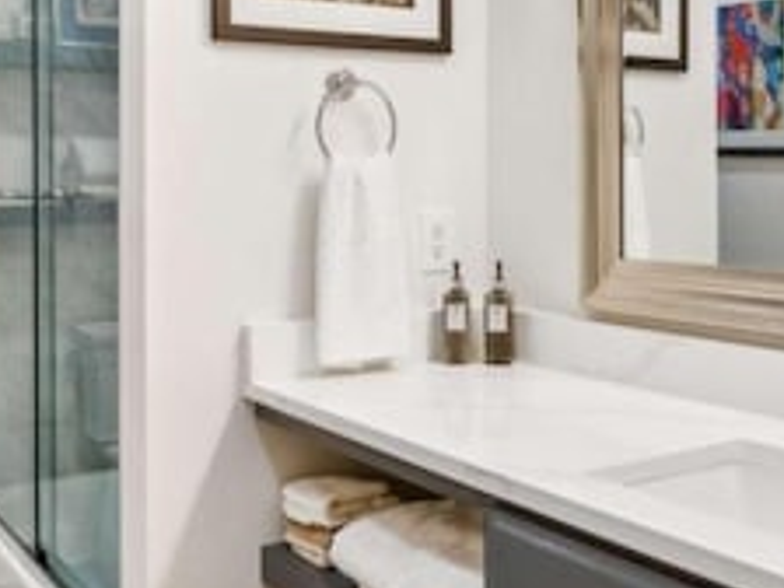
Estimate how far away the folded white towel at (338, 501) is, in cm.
187.1
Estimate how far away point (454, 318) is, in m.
2.10
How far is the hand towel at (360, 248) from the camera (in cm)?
191.1
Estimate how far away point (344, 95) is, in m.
2.00
